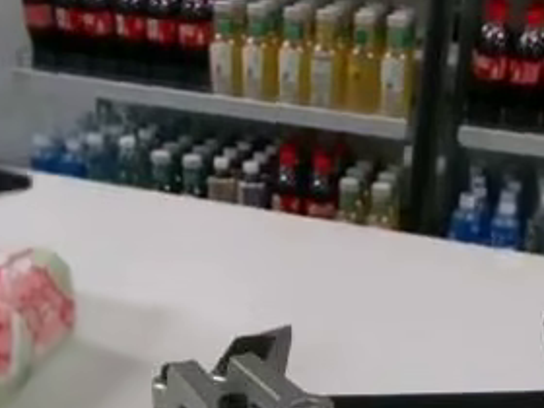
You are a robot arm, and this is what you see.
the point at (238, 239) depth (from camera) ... 0.57 m
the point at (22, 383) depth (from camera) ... 0.40 m
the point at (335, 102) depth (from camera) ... 1.32 m
